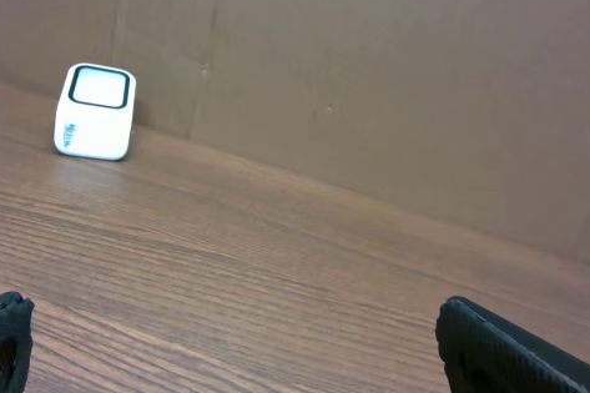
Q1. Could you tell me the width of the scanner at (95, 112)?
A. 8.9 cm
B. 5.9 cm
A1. A

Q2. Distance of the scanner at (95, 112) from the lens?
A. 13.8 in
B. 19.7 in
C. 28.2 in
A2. B

